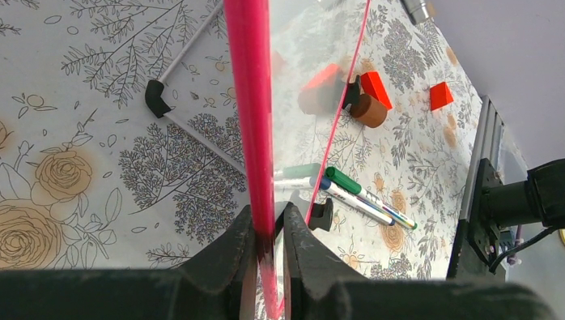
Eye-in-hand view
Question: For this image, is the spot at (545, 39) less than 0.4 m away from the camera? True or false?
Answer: false

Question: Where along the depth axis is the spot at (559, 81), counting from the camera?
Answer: 0.678 m

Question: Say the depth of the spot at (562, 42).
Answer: 0.639 m

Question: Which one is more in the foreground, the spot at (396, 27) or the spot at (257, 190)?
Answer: the spot at (257, 190)

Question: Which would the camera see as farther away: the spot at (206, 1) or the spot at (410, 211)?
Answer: the spot at (410, 211)

